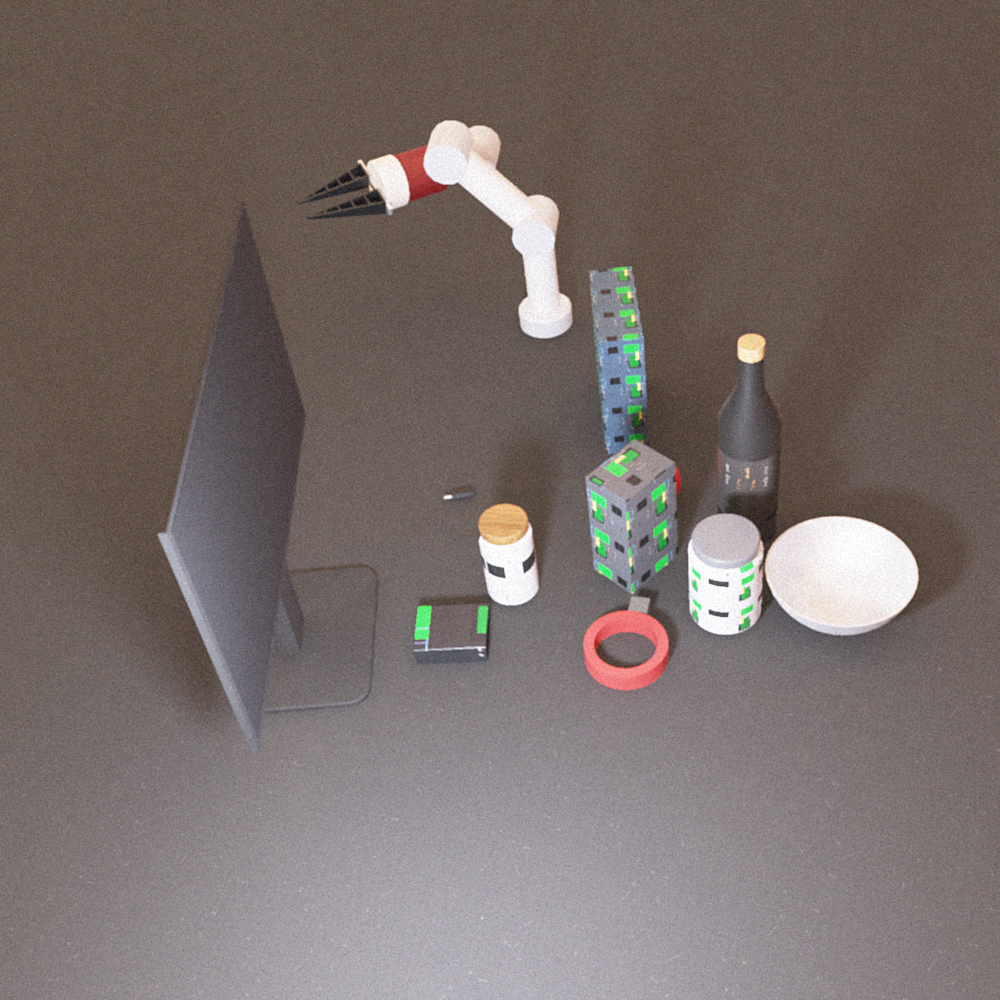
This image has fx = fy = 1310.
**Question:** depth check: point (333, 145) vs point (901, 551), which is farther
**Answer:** point (333, 145)

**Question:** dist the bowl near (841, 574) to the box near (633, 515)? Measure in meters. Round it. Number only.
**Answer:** 0.3

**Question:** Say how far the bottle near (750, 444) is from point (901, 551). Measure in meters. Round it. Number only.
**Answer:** 0.2

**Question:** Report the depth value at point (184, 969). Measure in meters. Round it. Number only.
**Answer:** 1.3

